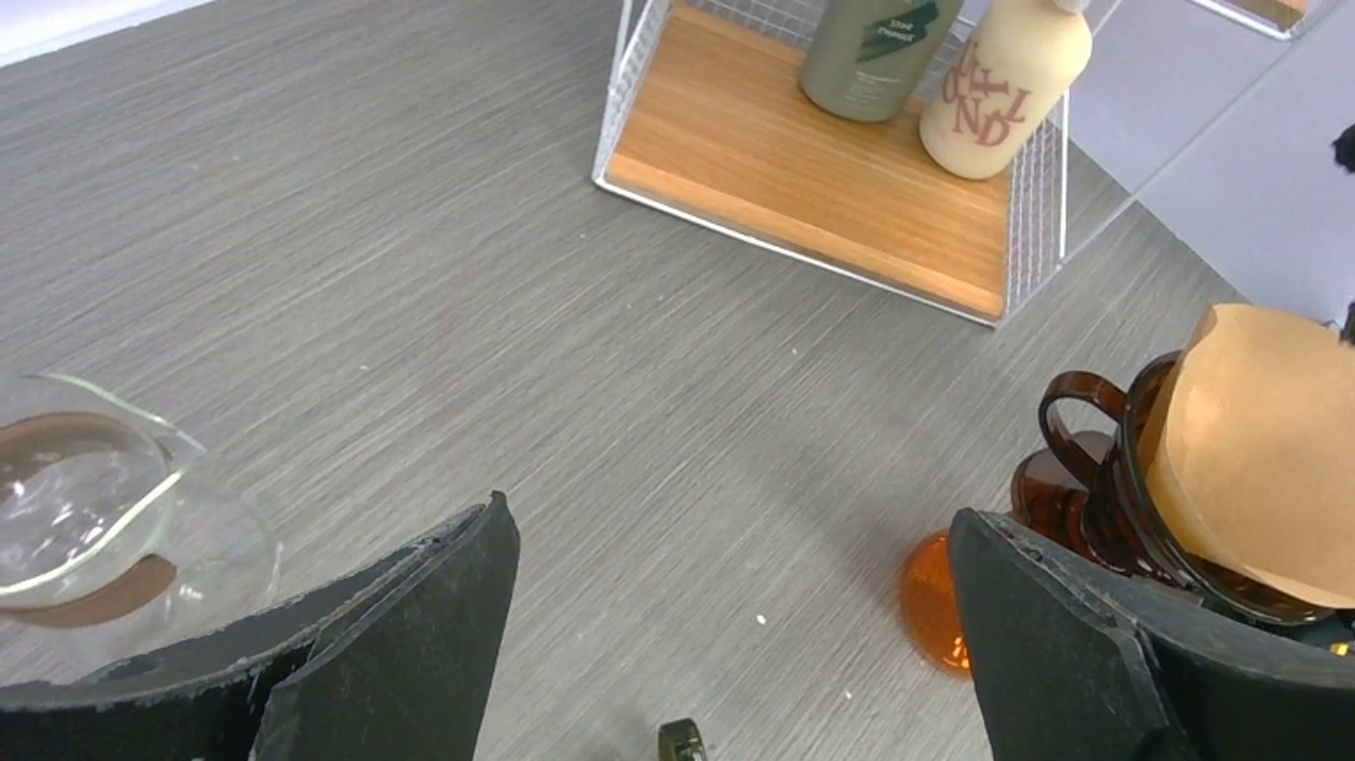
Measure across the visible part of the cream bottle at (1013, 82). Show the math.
Actual size ~ 7.2 cm
Edge pixels: (965, 49), (1051, 108)
Size in the image = sqrt((1051 - 965)**2 + (108 - 49)**2) = 104 px
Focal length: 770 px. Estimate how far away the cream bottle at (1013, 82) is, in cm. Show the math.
Depth = focal length * actual size / size in the image = 770 * 7.2 / 104 = 53.3 cm
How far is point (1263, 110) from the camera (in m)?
0.600
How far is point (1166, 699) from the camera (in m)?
0.076
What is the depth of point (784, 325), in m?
0.504
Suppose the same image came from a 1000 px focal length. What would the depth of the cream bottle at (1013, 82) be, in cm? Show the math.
Depth = focal length * actual size / size in the image = 1000 * 7.2 / 104 = 69.2 cm
